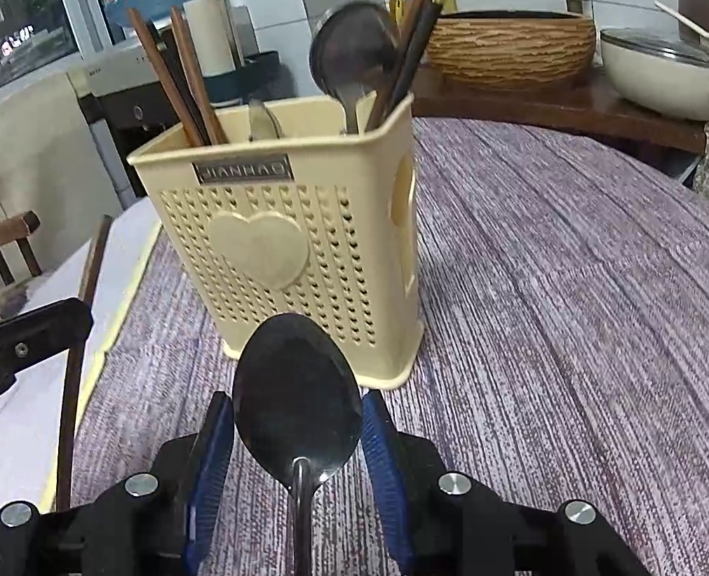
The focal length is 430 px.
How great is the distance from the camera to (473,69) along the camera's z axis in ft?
2.334

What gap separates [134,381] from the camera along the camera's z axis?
282 millimetres

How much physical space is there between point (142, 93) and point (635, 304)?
92.3 cm

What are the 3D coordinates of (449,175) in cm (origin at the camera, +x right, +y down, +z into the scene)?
(10.8, -12.4, 46.0)

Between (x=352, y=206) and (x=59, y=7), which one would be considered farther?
(x=59, y=7)

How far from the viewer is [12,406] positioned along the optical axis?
0.270 meters

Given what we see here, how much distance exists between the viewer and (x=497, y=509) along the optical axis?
0.234ft

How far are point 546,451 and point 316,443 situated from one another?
5.85 inches

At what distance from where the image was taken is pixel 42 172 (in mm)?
794

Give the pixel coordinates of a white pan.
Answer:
(667, 71)

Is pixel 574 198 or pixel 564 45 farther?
pixel 564 45

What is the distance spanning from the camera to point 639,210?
358 millimetres

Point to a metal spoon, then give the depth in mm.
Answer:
(299, 401), 117 mm

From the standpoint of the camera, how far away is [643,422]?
0.199 m

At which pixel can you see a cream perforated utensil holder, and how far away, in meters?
(295, 254), 0.205 meters

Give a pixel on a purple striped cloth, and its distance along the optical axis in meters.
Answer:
[576, 331], 0.262 meters

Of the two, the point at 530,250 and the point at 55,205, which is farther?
the point at 55,205

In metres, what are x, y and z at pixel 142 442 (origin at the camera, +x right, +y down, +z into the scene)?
(-0.132, 0.099, 0.238)

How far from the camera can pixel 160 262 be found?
41.0 cm

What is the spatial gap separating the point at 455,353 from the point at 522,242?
0.451 ft

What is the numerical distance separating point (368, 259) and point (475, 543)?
0.143m
